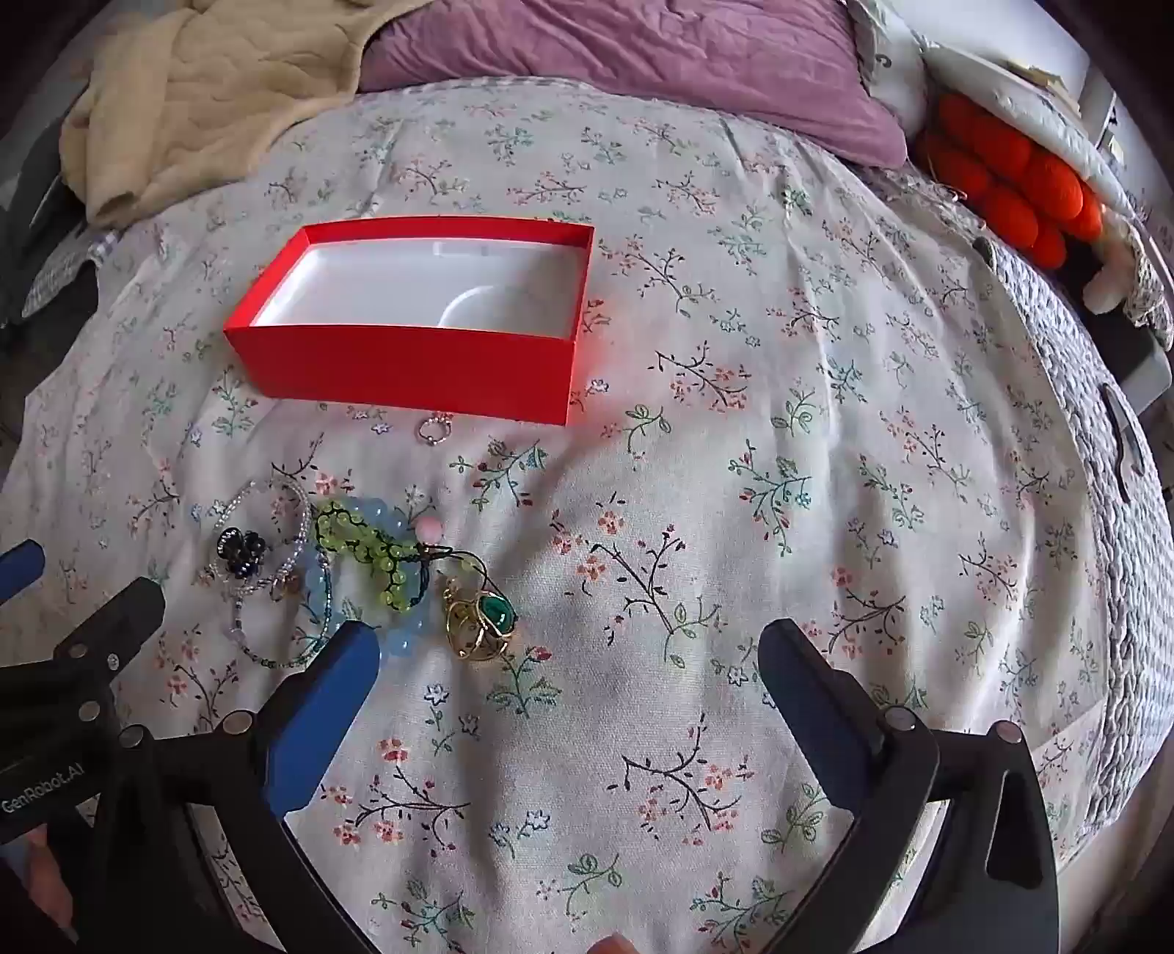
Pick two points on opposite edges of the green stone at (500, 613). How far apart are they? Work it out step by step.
Real span ≈ 1.7 cm
Opposite edges: (484, 595), (513, 628)
Span in pixels = sqrt((513 - 484)^2 + (628 - 595)^2) = 44 px
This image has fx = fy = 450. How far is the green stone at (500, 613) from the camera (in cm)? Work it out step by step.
Distance = focal length * real span / span in pixels = 450 * 1.7 / 44 = 17.4 cm
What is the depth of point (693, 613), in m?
0.178
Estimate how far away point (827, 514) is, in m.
0.201
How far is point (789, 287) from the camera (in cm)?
26.9
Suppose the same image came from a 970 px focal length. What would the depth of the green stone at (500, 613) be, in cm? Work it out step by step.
Distance = focal length * real span / span in pixels = 970 * 1.7 / 44 = 37.5 cm
